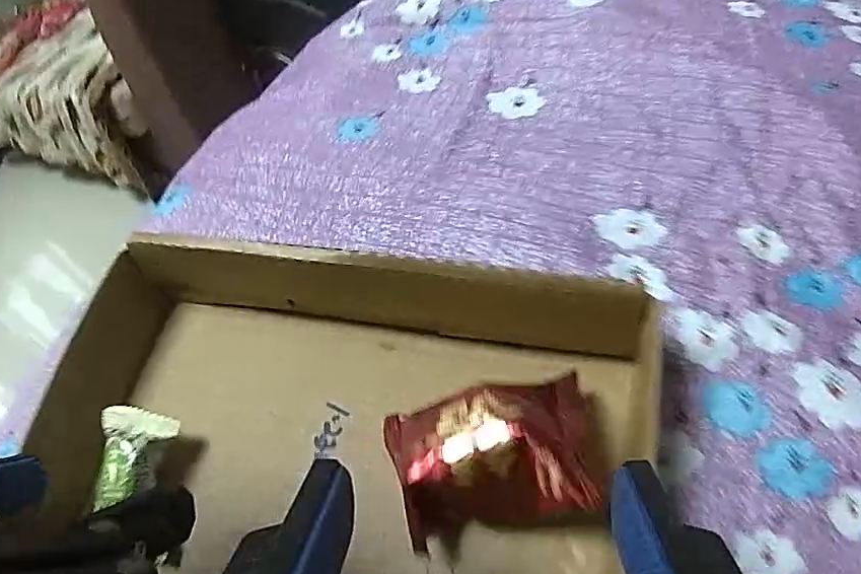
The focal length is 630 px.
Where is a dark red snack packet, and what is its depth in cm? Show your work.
Pixel: (497, 456)
Opposite edges: (400, 484), (589, 435)
Span in pixels = √((589 − 400)² + (484 − 435)²) = 195 px
Actual span ≈ 5.2 cm
Depth = focal length × actual span / span in pixels = 630 × 5.2 / 195 = 16.8 cm
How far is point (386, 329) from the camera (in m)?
0.22
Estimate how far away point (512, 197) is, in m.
0.24
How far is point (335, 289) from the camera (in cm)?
20.7
